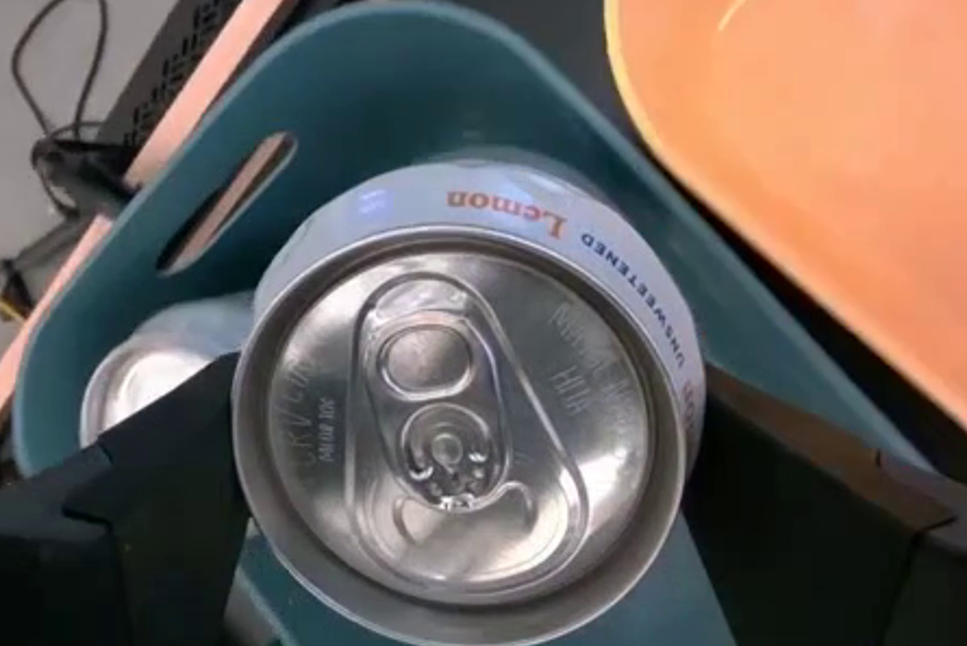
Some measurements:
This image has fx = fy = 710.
<question>Work out how far the gripper fingertips are from the silver-topped soda can at x=468, y=383. Give it in centimetres.</question>
<answer>2.1 cm.</answer>
